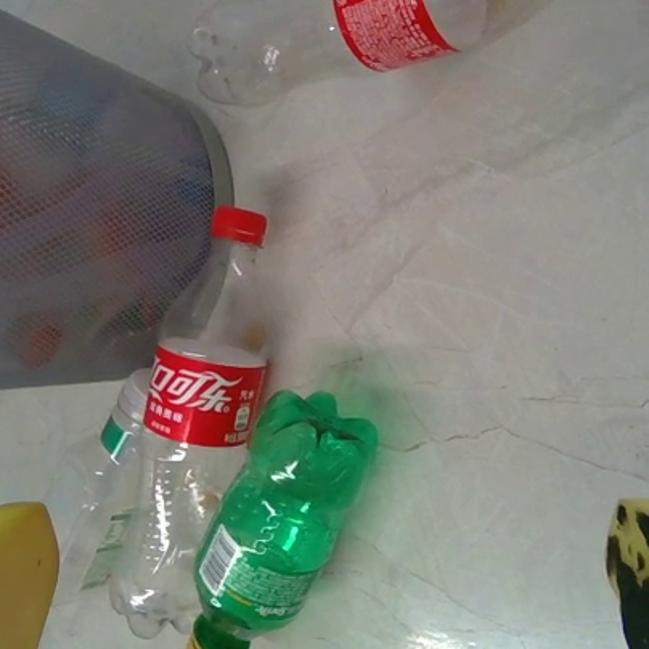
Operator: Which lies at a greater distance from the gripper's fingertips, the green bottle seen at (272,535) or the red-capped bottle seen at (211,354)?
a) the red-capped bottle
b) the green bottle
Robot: a)
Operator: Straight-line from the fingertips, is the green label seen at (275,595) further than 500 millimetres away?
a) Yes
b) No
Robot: b)
